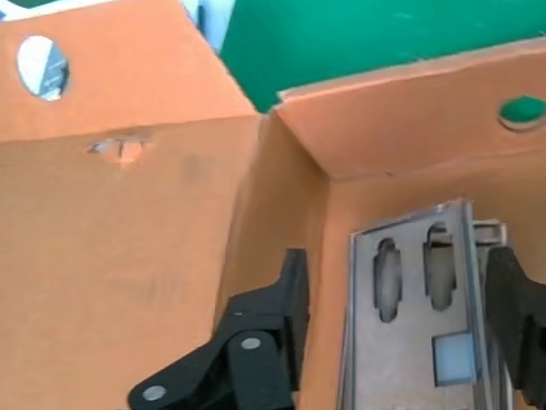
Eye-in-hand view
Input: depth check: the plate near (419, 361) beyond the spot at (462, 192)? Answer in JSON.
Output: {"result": false}
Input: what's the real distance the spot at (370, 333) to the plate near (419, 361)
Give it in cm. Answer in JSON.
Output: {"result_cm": 2.0}
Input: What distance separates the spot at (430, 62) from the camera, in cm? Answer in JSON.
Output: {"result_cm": 18.9}
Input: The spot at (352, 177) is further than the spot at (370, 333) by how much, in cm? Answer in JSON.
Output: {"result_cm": 6.0}
